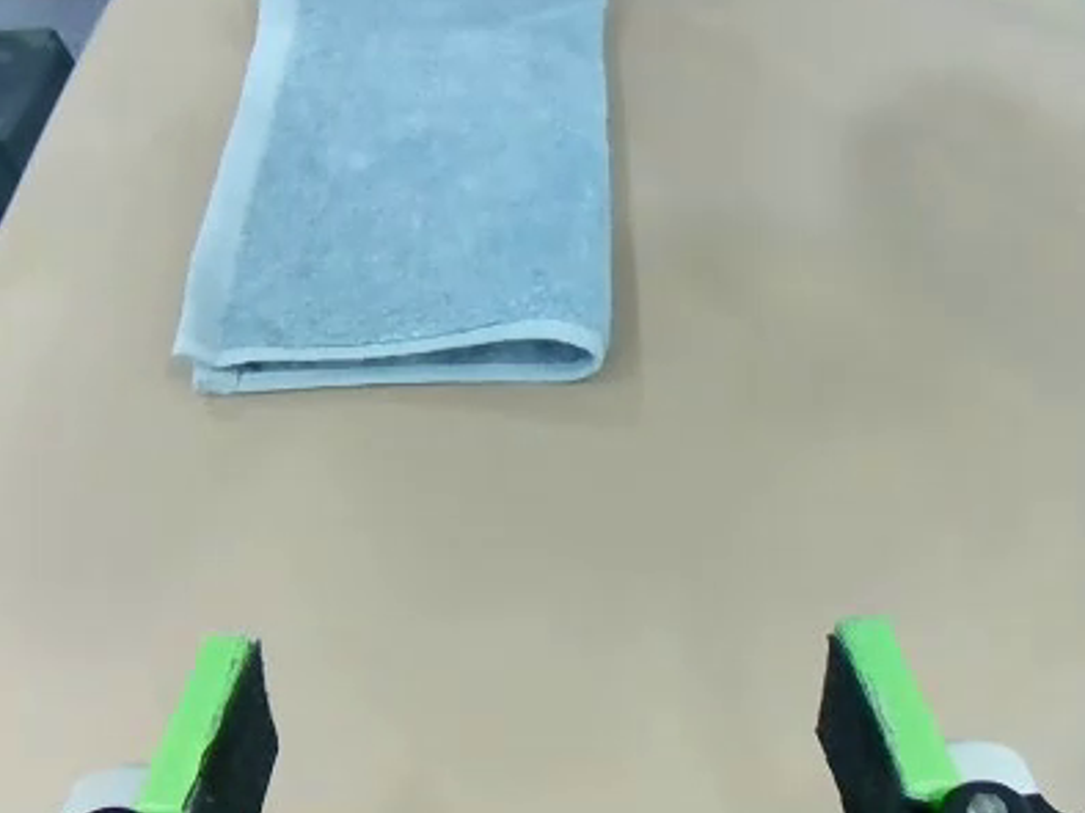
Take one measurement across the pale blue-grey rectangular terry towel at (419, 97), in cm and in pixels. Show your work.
Physical size ≈ 18.0 cm
Edge pixels: (240, 97), (604, 97)
Size in the image = 604 − 240 = 364 px
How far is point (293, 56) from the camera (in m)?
0.489
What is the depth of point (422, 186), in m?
0.437
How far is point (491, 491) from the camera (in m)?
0.358
